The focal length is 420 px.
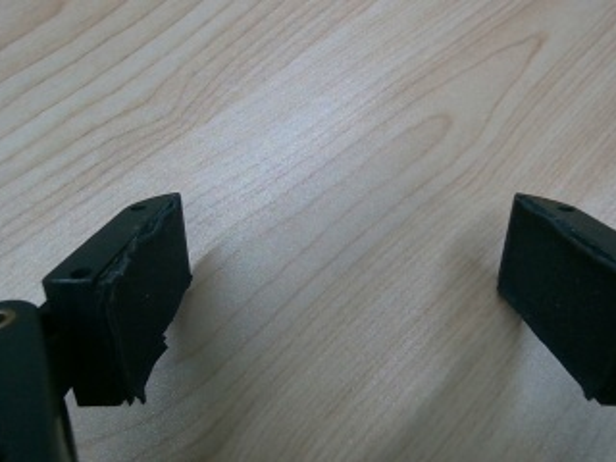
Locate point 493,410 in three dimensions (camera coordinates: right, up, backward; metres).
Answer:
(0.041, -0.040, -0.091)

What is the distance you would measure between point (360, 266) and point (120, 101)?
0.09 m

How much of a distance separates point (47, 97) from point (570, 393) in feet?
0.53

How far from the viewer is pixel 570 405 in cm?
9.1

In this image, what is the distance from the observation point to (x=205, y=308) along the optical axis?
0.329 feet

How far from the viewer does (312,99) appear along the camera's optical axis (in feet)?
0.41

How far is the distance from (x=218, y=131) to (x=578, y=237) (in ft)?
0.30

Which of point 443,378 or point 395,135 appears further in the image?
point 395,135

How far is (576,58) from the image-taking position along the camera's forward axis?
0.13m

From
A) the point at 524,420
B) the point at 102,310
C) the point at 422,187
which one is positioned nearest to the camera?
the point at 102,310

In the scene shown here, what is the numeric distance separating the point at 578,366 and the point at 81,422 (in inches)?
3.87

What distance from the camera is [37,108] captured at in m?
0.12

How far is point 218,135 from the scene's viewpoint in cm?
11.9

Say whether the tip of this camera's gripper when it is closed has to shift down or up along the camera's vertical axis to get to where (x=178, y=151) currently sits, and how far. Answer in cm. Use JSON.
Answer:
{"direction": "up", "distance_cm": 2.9}

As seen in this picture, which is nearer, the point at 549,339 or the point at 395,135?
the point at 549,339

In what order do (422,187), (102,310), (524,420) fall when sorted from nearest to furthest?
(102,310) → (524,420) → (422,187)

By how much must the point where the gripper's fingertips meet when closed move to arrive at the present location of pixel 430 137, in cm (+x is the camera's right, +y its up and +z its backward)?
(2.3, 3.3, -0.7)

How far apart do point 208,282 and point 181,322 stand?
0.01 metres

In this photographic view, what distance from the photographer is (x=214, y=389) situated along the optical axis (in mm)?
93

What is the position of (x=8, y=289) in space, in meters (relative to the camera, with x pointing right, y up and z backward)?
(-0.072, -0.014, -0.101)

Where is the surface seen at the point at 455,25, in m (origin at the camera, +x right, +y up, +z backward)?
(0.049, 0.068, -0.137)

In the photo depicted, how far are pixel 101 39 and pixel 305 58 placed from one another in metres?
0.07

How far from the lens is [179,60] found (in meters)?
0.13

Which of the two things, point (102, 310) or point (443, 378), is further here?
point (443, 378)

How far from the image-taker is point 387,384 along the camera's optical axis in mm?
94

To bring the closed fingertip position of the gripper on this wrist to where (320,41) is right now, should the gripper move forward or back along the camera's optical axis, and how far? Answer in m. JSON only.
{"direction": "forward", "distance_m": 0.021}

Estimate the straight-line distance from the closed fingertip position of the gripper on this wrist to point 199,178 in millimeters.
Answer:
47
